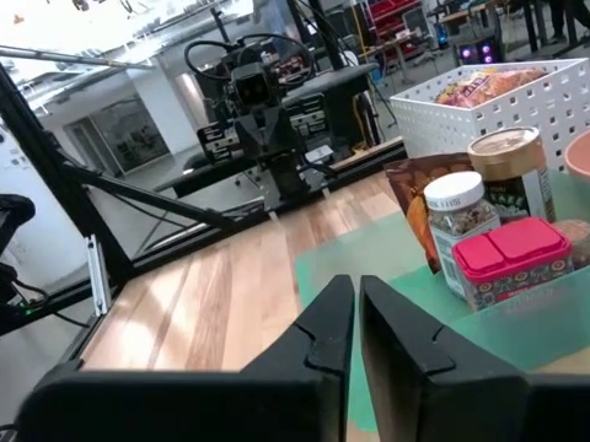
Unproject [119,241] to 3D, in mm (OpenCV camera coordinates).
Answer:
(-322, 38, 759)

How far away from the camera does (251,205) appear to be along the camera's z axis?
0.81 metres

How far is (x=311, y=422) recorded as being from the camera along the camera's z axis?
37mm

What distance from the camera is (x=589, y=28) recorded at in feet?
14.12

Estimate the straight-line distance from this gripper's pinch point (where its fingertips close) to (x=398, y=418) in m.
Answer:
0.04

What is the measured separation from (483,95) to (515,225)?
0.944ft

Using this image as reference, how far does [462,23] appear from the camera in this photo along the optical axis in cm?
493.8

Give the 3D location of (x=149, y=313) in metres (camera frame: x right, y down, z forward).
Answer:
(-0.214, 0.138, 0.606)

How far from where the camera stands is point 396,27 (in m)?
4.78

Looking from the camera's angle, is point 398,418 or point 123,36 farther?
point 123,36

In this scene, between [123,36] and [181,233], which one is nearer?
[181,233]

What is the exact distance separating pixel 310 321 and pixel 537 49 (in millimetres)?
5940

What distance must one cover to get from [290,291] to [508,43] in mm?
5937

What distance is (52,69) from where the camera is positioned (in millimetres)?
4306

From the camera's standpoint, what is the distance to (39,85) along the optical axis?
4.29 m

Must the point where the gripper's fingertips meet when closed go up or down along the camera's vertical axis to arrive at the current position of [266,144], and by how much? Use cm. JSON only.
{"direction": "up", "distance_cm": 11.6}

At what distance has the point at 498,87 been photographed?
0.49m

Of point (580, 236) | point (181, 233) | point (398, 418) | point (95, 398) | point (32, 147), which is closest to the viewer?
point (95, 398)

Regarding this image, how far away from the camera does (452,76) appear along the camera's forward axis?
679 millimetres

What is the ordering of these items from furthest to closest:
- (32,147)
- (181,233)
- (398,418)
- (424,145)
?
(181,233)
(32,147)
(424,145)
(398,418)

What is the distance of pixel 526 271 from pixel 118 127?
5.04m

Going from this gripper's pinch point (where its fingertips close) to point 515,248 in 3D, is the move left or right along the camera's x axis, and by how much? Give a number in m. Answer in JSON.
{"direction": "right", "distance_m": 0.122}

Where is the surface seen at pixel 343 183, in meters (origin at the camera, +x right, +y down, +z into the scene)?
(0.093, -0.071, 0.761)

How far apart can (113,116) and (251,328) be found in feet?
15.76

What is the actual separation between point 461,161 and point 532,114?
0.591 ft

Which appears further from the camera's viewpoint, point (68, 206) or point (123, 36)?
point (123, 36)

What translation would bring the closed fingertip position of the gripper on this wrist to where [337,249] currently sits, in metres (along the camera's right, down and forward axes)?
(0.025, 0.009, 0.287)
